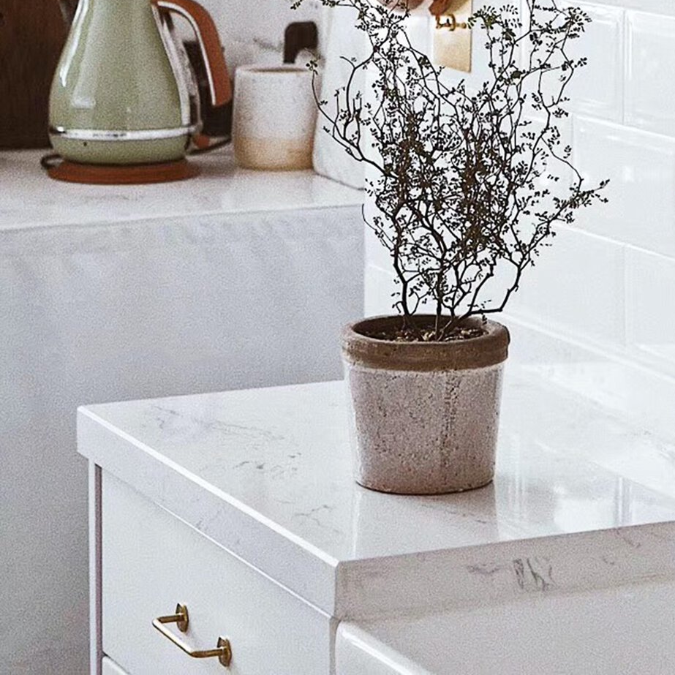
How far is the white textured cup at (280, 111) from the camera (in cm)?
403.8
